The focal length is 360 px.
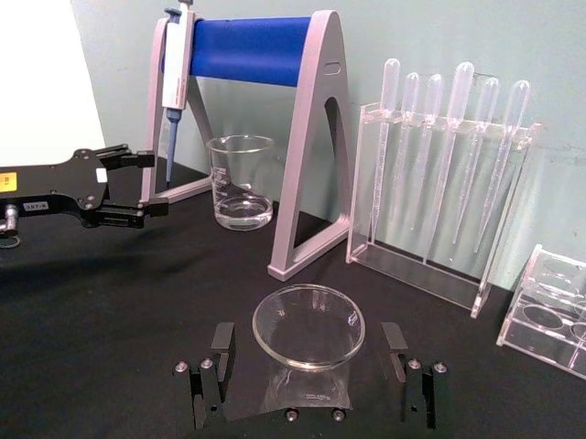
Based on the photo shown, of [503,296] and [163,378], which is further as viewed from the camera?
[503,296]

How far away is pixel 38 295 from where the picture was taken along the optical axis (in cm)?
38.1

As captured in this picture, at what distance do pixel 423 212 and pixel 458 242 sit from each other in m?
0.052

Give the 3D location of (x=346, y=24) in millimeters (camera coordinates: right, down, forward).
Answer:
(65, -230, 420)

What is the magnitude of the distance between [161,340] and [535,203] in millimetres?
382

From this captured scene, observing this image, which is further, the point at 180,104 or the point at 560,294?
the point at 180,104

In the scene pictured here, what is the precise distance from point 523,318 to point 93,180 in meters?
0.423

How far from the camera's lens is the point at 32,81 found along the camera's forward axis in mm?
843

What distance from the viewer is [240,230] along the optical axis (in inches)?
20.06

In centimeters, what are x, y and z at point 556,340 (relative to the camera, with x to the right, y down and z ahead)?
(23.5, 10.7, 31.6)

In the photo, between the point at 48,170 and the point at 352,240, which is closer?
the point at 48,170

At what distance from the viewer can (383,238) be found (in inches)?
19.16

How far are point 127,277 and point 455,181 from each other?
1.256 ft

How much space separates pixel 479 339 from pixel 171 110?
0.441 meters

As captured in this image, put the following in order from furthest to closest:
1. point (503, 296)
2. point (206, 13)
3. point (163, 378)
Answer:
1. point (206, 13)
2. point (503, 296)
3. point (163, 378)

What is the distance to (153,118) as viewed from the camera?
520mm

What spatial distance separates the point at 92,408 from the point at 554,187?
43.9 cm

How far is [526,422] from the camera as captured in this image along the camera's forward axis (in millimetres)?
264

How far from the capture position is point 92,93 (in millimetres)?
948

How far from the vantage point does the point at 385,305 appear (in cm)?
37.4

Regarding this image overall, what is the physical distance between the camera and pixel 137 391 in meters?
0.280

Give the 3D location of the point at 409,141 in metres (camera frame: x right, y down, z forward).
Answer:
(0.134, -0.089, 0.405)

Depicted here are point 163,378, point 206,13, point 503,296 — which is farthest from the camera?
point 206,13
